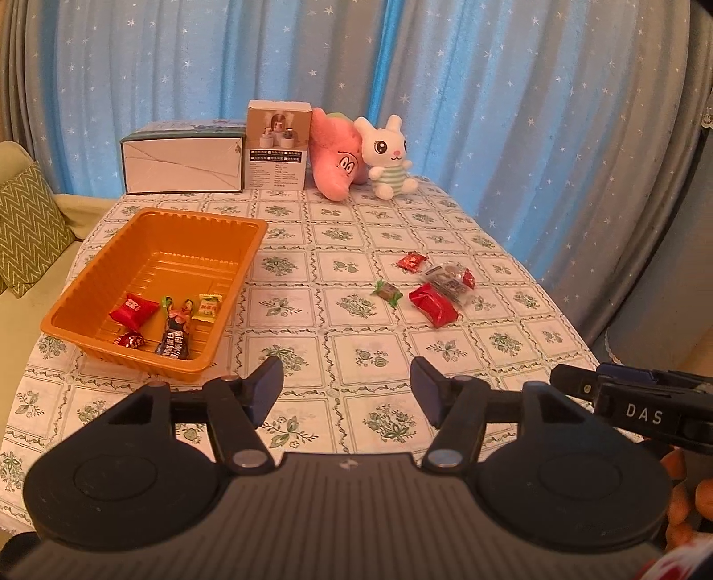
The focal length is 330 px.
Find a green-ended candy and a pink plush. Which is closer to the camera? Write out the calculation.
Green-ended candy: at (387, 292), depth ≈ 45.6 cm
Pink plush: at (337, 159), depth ≈ 68.3 cm
Depths: 45.6 < 68.3
Closer to the camera: green-ended candy
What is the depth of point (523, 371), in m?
0.39
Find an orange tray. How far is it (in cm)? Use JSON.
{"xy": [250, 259], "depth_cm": 38.4}
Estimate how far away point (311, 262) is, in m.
0.50
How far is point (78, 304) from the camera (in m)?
0.29
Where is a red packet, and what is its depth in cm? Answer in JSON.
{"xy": [133, 309], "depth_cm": 32.8}
